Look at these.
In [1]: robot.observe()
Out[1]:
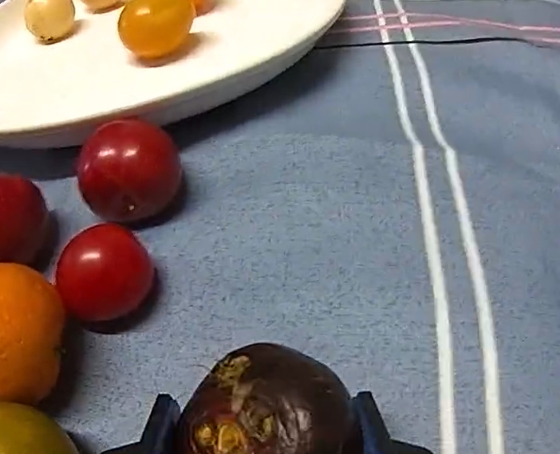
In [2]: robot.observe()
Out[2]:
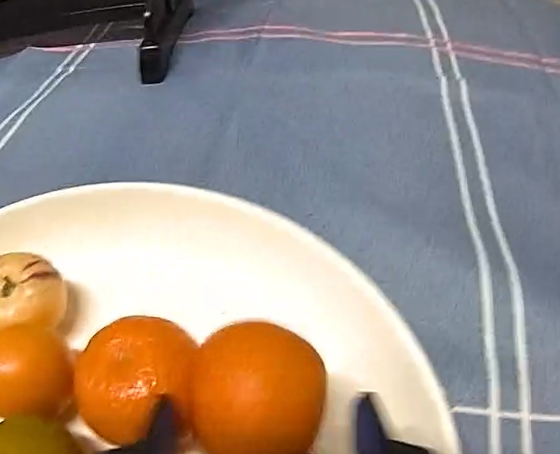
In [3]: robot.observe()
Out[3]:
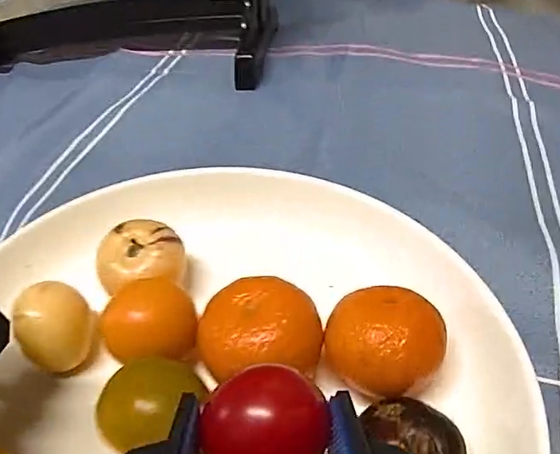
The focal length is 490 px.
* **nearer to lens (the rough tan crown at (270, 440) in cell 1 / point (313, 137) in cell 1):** the rough tan crown at (270, 440) in cell 1
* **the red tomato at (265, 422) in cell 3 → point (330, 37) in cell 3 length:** 40.7 centimetres
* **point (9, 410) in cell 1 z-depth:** 10.4 centimetres
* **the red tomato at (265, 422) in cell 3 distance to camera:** 10.2 centimetres
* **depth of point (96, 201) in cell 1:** 16.8 centimetres
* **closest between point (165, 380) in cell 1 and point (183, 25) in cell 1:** point (165, 380) in cell 1
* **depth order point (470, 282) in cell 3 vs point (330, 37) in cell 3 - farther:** point (330, 37) in cell 3
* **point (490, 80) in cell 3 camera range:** 35.1 centimetres
